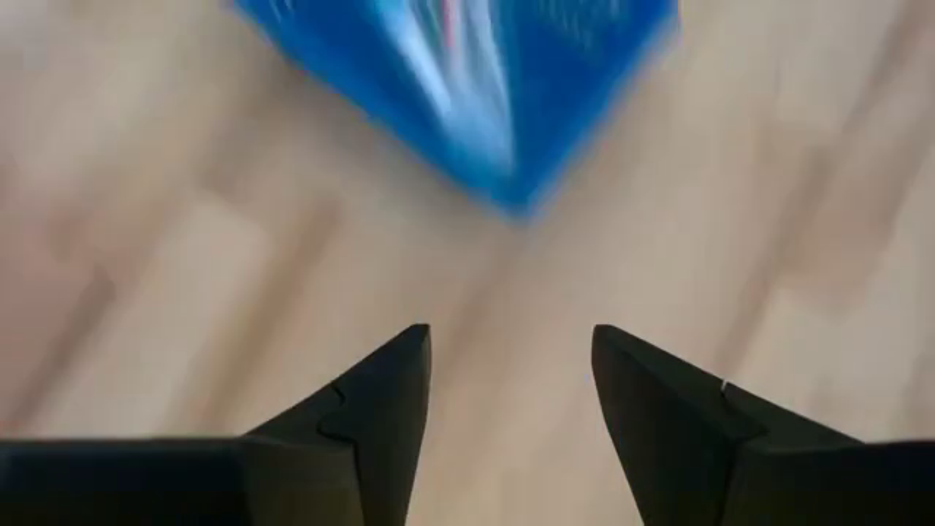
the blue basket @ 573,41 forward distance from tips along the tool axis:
4.3 in
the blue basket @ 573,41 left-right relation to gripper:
Right
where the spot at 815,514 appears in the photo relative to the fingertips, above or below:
Below
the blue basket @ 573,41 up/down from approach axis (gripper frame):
3.0 in up
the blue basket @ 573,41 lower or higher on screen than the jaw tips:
Higher
